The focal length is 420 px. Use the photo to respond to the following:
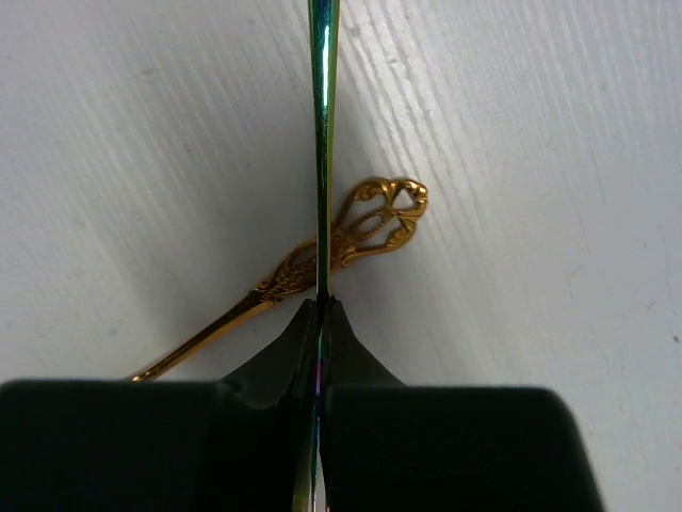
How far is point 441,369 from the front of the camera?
16.0 centimetres

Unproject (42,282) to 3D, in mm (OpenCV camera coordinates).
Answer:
(-104, 7, 144)

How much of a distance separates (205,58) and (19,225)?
84 millimetres

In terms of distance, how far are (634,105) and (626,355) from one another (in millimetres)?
93

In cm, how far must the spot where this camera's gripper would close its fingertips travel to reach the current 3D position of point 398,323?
2.8

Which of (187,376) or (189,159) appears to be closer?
(189,159)

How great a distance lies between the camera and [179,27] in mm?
120

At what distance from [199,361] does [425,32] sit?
0.135 meters

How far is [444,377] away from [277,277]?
0.247 feet

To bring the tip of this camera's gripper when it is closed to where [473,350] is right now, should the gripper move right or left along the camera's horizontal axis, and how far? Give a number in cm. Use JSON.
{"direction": "right", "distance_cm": 5.6}

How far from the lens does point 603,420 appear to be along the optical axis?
171 millimetres

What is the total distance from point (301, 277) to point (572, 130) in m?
0.101

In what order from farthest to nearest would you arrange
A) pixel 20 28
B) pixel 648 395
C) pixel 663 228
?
1. pixel 648 395
2. pixel 663 228
3. pixel 20 28

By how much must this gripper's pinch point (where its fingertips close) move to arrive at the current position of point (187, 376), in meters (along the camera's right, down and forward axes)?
(-0.052, 0.027, 0.009)

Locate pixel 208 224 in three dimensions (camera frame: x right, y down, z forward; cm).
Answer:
(-4.4, -1.3, 13.9)

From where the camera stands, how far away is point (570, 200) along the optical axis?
0.140 meters

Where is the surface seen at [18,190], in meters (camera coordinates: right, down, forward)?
(-0.104, -0.023, 0.133)

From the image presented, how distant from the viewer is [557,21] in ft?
0.402

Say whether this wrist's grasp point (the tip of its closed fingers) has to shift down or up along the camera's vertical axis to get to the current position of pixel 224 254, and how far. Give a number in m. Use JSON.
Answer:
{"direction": "up", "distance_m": 0.019}

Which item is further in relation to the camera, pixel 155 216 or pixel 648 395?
pixel 648 395

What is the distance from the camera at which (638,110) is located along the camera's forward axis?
13.2 centimetres

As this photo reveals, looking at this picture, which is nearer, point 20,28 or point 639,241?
point 20,28

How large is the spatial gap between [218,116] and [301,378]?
3.44 inches

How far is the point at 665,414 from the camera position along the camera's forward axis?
171 mm

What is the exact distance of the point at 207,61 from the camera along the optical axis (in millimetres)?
123

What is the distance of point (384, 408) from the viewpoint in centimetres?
3.3

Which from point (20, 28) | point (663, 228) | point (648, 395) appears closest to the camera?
point (20, 28)
